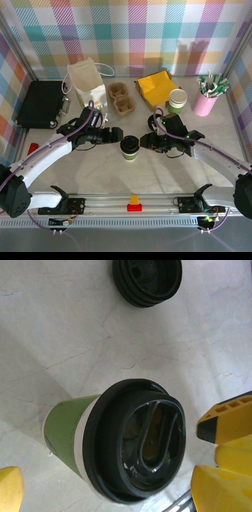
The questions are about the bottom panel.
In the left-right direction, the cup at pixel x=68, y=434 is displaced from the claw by 0.028 m left.
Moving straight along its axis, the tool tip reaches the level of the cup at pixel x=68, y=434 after 0.069 m.
